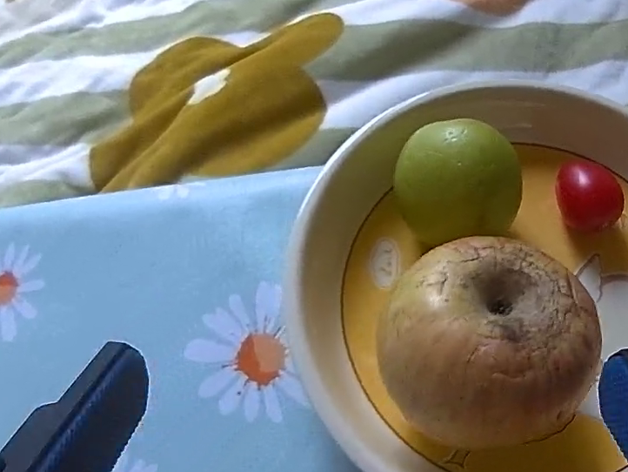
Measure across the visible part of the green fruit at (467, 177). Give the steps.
Actual span ≈ 5.0 cm
Edge pixels: (395, 191), (520, 168)
Span in pixels = sqrt((520 - 395)^2 + (191 - 168)^2) = 127 px
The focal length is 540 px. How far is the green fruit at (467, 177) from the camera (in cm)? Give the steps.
Distance = focal length * actual span / span in pixels = 540 * 5.0 / 127 = 21.3 cm
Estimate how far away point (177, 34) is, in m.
0.611
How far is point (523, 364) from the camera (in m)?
0.138
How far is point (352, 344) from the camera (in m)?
0.204
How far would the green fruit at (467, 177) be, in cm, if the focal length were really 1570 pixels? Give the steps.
Distance = focal length * actual span / span in pixels = 1570 * 5.0 / 127 = 61.8 cm
